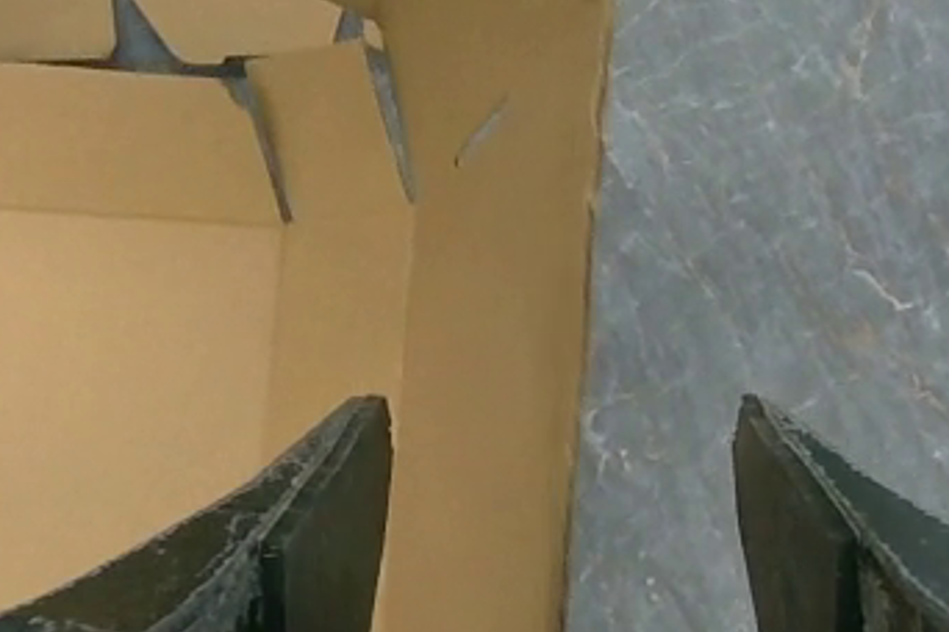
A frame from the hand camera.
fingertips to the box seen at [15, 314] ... 33.7 centimetres
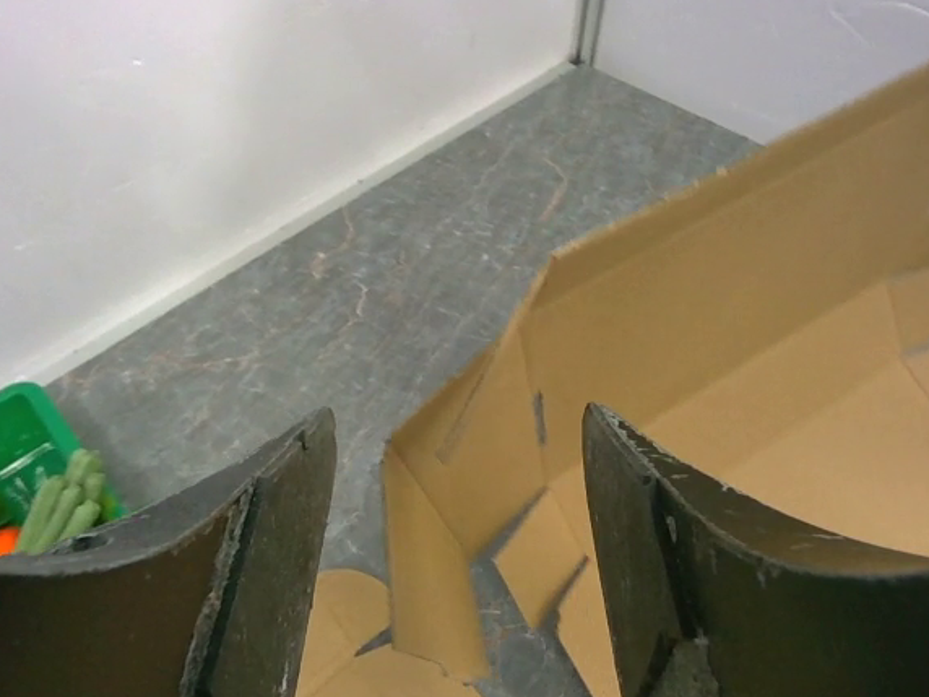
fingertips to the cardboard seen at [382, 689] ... 31.5 centimetres
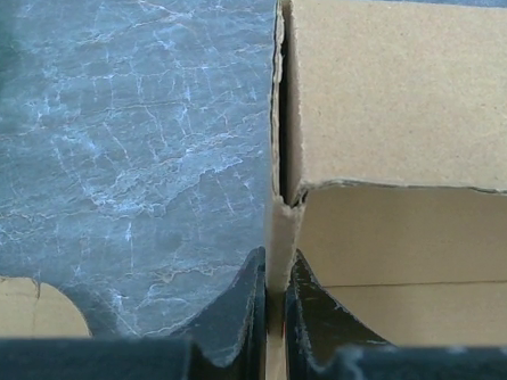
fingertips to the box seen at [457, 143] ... 8.0 centimetres
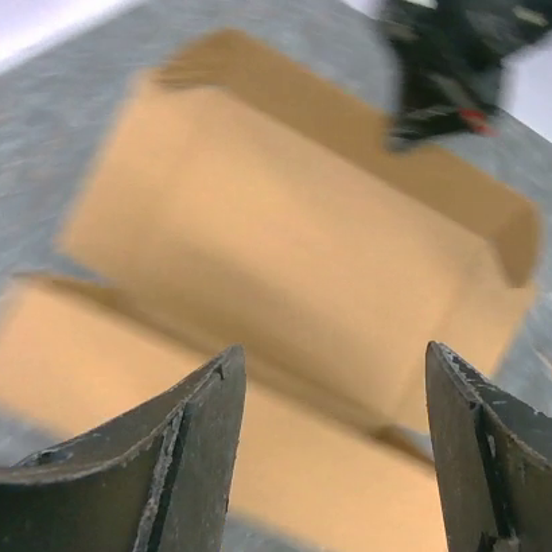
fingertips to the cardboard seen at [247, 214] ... 29.4 centimetres
